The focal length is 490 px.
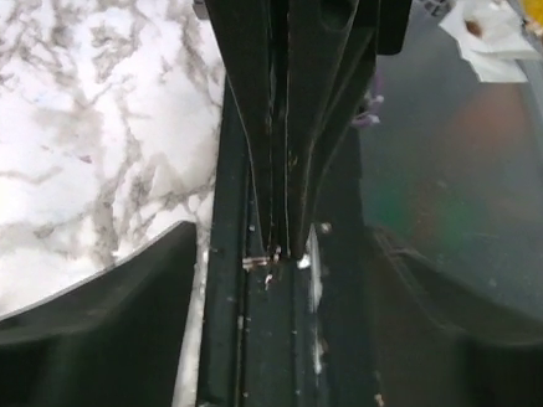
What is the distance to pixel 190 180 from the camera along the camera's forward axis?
43.2cm

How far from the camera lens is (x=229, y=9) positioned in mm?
119

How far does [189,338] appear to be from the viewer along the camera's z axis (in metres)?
0.37

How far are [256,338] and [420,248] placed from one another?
0.22m

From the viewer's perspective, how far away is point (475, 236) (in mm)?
564

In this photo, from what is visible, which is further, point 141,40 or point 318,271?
point 141,40

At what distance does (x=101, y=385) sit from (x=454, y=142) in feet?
2.03

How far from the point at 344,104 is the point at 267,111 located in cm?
4.5

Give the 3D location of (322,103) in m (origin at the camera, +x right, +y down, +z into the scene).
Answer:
(0.014, -0.027, 0.129)

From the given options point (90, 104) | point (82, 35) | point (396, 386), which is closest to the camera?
point (396, 386)

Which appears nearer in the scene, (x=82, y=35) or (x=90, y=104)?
(x=90, y=104)

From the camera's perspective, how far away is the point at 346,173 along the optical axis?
0.52 metres

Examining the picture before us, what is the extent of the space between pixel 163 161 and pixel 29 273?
139 millimetres

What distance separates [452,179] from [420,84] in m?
0.15

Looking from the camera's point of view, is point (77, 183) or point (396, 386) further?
point (77, 183)

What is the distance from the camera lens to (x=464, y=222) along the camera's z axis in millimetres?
565

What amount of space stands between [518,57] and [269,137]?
80.0 centimetres

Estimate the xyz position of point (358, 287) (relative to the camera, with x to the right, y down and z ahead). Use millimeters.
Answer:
(82, 78, 457)

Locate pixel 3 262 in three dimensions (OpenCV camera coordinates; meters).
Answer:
(-0.180, 0.039, 0.340)

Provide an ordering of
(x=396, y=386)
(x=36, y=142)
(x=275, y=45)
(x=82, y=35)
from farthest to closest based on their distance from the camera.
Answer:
1. (x=82, y=35)
2. (x=36, y=142)
3. (x=275, y=45)
4. (x=396, y=386)

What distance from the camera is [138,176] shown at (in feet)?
1.35

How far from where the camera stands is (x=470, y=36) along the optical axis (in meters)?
0.76

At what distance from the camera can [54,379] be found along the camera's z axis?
0.07 metres
